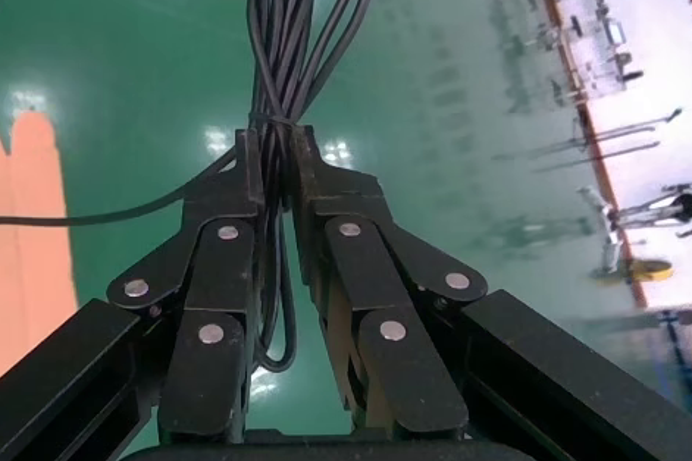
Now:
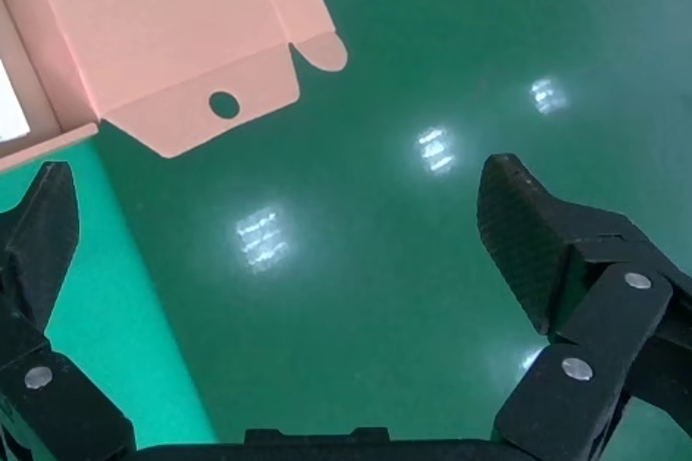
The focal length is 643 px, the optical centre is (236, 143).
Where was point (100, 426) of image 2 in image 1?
on the gripper
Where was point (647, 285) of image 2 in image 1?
on the gripper
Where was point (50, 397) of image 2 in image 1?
on the gripper
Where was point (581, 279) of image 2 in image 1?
on the gripper
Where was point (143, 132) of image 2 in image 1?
out of view
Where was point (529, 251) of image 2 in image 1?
on the gripper
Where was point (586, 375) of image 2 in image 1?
on the gripper
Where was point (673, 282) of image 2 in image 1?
on the gripper
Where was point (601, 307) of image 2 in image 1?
on the gripper
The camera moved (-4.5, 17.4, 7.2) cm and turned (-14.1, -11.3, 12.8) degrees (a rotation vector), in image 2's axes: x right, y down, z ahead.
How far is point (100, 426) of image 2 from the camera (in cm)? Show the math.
In image 1: it moves with the camera, so can't triangulate
Depth by eye ≈ 7.4 cm
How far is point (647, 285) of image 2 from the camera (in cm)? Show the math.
In image 1: it moves with the camera, so can't triangulate
Depth by eye ≈ 9.7 cm
